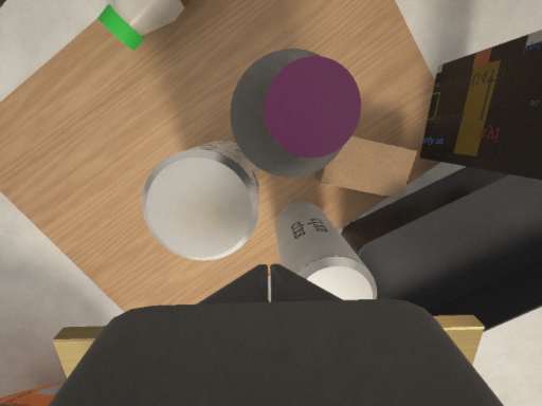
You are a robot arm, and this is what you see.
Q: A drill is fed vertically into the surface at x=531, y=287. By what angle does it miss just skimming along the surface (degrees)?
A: 0
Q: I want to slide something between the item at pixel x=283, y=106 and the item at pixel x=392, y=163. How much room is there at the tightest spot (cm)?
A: 1.8
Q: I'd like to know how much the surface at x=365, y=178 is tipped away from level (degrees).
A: 0
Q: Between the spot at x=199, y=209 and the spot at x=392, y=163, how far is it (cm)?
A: 18.0
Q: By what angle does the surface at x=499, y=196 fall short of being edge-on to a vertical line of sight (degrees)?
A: 90
